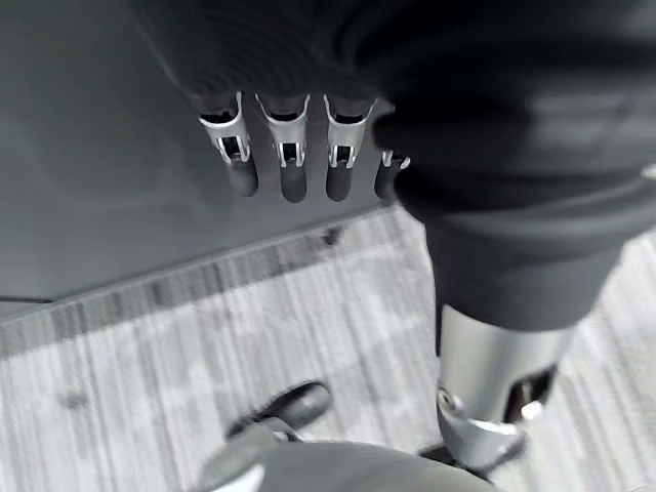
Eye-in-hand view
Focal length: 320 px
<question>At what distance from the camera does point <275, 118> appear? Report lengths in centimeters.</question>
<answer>12.9 centimeters</answer>
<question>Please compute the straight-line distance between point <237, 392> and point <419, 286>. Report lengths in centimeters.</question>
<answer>39.0 centimeters</answer>
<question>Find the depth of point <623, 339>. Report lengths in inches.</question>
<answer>25.4 inches</answer>
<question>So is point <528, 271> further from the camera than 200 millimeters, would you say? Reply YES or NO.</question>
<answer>NO</answer>
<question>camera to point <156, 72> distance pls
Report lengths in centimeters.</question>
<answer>11.7 centimeters</answer>
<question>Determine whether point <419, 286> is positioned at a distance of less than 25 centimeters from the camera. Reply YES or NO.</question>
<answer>NO</answer>
